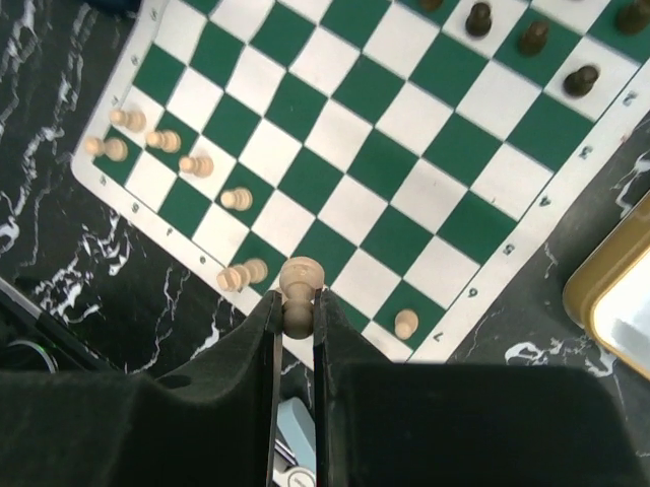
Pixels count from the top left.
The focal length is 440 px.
(1) I need to know which is nearer the camera, the surface at [264, 246] or the surface at [645, 127].
Options: the surface at [264, 246] | the surface at [645, 127]
Solution: the surface at [645, 127]
(2) Depth estimate for the surface at [368, 109], please.
Options: 45 cm | 30 cm
Solution: 30 cm
(3) The surface at [178, 230] further away than the surface at [551, 175]?
Options: No | Yes
Solution: Yes
(4) Say the depth of the surface at [160, 231].
Options: 20 cm | 35 cm | 7 cm | 12 cm
Solution: 35 cm
(5) Is the surface at [53, 116] less than 90 cm out from the lens?
Options: No | Yes
Solution: Yes
